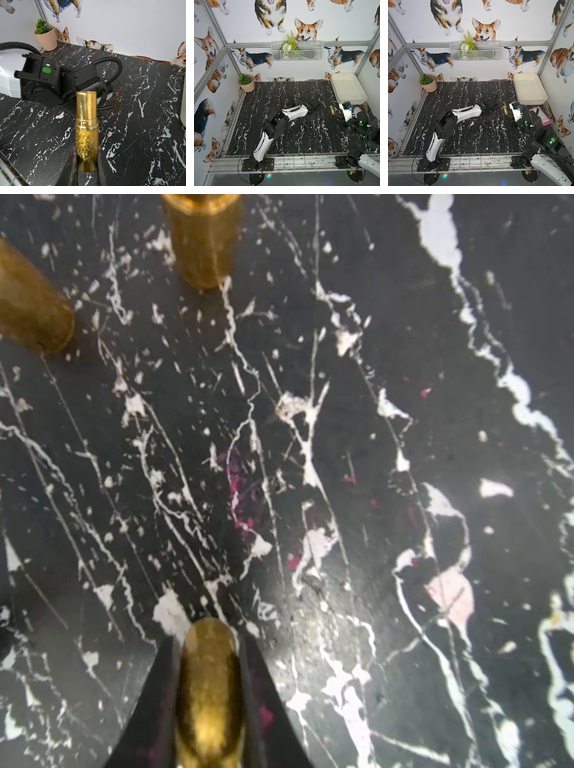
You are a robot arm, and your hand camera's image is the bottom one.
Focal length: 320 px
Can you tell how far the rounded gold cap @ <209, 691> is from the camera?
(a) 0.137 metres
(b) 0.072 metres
(b)
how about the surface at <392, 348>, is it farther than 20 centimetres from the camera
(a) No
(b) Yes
(a)
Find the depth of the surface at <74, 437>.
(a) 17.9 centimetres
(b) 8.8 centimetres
(b)
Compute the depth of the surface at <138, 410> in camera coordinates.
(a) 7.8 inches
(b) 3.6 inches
(b)
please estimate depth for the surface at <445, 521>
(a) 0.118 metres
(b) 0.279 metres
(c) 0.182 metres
(a)
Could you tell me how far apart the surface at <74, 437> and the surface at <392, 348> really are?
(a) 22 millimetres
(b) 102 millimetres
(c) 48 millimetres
(b)
